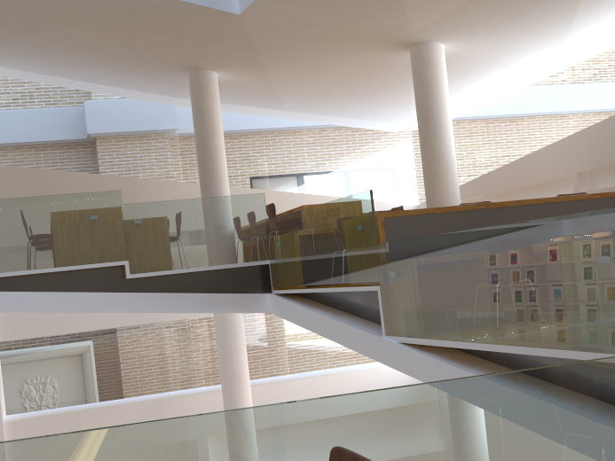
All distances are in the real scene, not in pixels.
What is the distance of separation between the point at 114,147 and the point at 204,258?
5.18 m

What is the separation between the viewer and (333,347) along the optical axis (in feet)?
46.1

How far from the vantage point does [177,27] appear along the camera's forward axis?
32.0 feet

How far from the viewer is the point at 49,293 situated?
321 inches

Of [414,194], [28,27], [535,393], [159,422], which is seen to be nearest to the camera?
[159,422]

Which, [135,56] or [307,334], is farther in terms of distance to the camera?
[307,334]

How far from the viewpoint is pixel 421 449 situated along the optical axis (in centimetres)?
247

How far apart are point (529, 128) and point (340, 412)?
9690 mm

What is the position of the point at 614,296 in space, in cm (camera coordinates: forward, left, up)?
(421, -160, -35)

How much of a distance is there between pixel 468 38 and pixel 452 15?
927 mm

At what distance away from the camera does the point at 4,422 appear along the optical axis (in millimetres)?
12023

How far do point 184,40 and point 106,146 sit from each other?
3508mm

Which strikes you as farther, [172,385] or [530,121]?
[172,385]

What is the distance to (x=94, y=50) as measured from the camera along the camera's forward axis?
11133 mm

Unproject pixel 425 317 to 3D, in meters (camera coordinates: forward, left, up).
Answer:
(5.94, -0.88, -0.66)

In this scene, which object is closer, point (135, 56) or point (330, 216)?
point (330, 216)

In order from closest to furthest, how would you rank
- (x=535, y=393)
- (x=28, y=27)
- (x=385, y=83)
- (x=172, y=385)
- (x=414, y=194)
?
(x=535, y=393), (x=28, y=27), (x=385, y=83), (x=172, y=385), (x=414, y=194)

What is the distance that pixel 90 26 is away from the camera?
10030mm

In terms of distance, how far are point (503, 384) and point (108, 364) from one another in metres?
11.1

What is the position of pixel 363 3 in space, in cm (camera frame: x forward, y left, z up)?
(860, -59, 243)

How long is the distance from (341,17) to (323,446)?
24.3 feet

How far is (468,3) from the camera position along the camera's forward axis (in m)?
8.68

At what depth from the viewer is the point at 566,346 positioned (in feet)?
15.0
